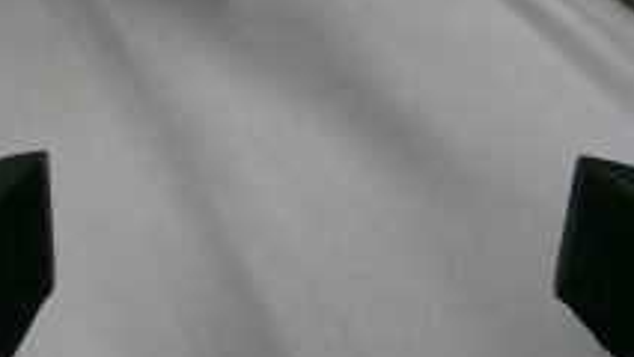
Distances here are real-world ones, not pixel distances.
Q: What's the straight distance from the spot at pixel column 584, row 90 over to the spot at pixel column 442, row 349?
A: Best guess: 3.6in.
Q: I'd like the distance from the camera to the spot at pixel column 78, row 174.
A: I'd estimate 7.1in.
Q: what depth is the spot at pixel column 584, row 90 at
A: About 7.7in from the camera.
